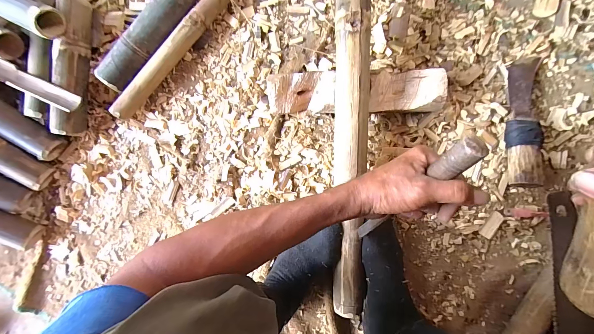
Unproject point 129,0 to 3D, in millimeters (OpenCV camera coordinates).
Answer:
(-352, -349, 561)

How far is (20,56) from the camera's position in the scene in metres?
0.512

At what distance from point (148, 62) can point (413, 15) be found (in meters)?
0.507

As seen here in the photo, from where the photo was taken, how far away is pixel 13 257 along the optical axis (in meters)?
0.577

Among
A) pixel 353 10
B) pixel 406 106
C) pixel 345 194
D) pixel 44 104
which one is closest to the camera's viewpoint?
pixel 345 194

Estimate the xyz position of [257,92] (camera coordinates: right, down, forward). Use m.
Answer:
(-0.079, -0.147, 0.529)

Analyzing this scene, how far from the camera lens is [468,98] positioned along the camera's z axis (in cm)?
47.9

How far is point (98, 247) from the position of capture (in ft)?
1.846

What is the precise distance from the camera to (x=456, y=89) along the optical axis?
0.482 metres

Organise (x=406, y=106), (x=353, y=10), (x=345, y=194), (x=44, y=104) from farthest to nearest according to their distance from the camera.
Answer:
1. (x=44, y=104)
2. (x=406, y=106)
3. (x=353, y=10)
4. (x=345, y=194)

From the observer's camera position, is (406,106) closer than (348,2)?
No

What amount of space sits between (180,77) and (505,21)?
0.622 m

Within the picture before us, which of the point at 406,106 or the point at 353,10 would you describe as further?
the point at 406,106

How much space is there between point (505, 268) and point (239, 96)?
0.587m

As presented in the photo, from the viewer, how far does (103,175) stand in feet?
1.828

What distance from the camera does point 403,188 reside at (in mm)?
275

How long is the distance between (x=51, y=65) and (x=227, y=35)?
1.110ft

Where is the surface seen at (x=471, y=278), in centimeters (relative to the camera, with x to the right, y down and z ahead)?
(31.5, 20.2, 48.2)

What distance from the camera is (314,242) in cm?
45.4

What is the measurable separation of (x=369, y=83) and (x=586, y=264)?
32.5 centimetres

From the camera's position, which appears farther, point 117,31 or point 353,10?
point 117,31

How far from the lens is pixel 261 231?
0.927 feet

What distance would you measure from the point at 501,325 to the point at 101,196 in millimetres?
811
